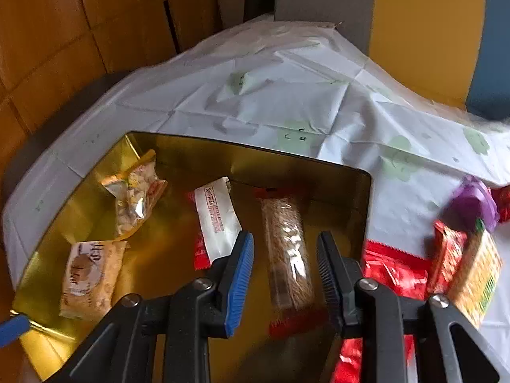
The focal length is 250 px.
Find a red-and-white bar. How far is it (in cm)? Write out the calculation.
Pixel: (215, 217)
Edge pixels: (199, 223), (239, 222)
Span in the image = sqrt((239 - 199)^2 + (223 - 222)^2) = 40 px
Real span: about 3.4 cm
Distance from the camera = focal length * real span / span in the image = 250 * 3.4 / 40 = 21.2 cm
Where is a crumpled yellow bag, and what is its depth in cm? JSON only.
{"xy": [135, 197], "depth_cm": 20.6}
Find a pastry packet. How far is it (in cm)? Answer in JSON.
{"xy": [89, 277], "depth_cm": 15.0}
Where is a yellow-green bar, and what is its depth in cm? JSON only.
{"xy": [477, 277], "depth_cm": 12.5}
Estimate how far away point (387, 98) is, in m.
0.338
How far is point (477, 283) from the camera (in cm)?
12.3
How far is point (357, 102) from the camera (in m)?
0.310
